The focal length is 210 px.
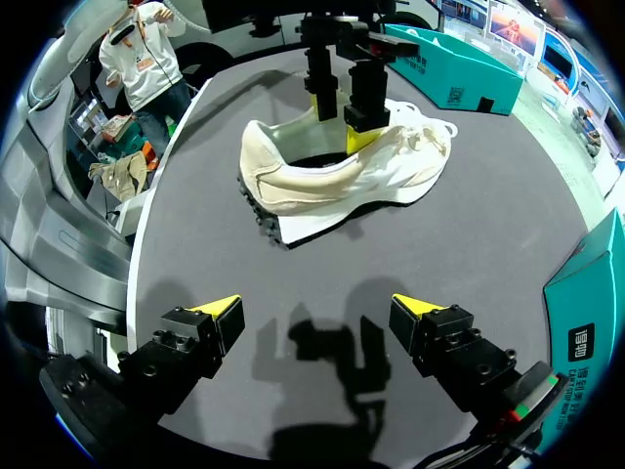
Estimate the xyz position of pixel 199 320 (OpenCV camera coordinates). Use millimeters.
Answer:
(-44, 36, 63)

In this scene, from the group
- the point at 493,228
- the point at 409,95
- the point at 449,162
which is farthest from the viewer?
the point at 409,95

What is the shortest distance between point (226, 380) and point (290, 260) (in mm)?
164

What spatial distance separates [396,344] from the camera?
169mm

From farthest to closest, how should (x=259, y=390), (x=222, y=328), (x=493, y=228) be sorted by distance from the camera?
(x=493, y=228), (x=259, y=390), (x=222, y=328)

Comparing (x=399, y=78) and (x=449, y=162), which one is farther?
(x=399, y=78)

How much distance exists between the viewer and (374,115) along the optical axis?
0.412ft

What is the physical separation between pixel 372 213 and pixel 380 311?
11.4cm

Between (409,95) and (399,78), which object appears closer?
(409,95)

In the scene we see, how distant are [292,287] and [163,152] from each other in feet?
3.77

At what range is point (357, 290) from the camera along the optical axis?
0.20 metres

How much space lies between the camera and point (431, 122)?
192mm

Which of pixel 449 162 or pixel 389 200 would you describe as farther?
pixel 449 162

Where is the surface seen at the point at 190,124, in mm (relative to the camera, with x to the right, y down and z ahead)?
(-339, -270, 434)

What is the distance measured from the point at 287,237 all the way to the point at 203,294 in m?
0.13

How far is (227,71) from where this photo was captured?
25.19 inches

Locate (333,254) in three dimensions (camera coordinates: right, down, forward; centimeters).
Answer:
(1.8, 3.2, 22.4)

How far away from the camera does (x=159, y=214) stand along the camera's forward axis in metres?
0.29

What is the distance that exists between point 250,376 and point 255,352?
3.1 centimetres

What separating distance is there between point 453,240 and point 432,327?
0.19 metres

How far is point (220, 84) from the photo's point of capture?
559 millimetres

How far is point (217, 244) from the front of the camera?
24.7cm

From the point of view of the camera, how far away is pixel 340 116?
0.674 feet
